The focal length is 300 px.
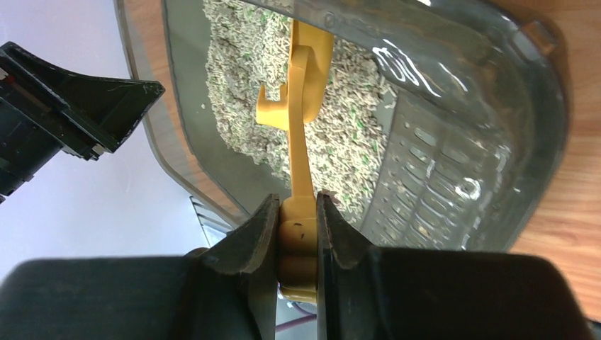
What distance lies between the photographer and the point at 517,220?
0.448ft

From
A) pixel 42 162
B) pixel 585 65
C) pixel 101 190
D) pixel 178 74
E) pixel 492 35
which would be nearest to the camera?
pixel 492 35

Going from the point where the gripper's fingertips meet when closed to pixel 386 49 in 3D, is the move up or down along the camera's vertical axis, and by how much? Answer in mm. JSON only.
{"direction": "up", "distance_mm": 68}

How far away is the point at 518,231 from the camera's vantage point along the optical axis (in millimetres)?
139

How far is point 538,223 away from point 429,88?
133 millimetres

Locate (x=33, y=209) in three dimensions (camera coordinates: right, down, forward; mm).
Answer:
(-447, 70, 510)

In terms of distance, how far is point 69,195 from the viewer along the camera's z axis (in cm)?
54.1

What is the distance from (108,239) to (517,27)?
26.82 inches

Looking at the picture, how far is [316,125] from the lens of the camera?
10.96 inches

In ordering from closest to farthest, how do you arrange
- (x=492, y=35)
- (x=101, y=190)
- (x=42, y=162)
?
(x=492, y=35), (x=42, y=162), (x=101, y=190)

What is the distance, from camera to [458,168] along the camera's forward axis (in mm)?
138

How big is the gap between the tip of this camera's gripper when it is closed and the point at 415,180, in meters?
0.064

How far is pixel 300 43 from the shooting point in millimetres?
183

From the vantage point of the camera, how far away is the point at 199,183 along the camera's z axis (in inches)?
13.73

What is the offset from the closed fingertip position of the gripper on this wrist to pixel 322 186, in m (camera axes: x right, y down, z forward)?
(0.027, 0.001, 0.163)

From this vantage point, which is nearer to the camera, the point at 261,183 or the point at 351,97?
the point at 351,97

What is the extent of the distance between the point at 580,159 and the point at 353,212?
179 mm

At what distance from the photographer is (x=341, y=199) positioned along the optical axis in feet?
1.005

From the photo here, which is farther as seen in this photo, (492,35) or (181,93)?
(181,93)

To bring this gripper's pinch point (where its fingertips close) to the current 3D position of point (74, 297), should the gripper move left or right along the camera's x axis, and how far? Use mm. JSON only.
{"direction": "left", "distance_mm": 24}

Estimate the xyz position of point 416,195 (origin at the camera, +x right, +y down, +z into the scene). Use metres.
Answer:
(0.063, 0.015, 0.161)

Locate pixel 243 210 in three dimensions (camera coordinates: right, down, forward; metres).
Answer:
(-0.062, 0.048, 0.348)

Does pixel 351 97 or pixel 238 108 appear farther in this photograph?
pixel 238 108

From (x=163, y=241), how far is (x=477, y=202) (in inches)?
25.78

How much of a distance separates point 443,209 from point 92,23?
671 mm

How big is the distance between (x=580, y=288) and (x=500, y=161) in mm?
107

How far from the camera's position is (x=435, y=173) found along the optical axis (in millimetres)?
148
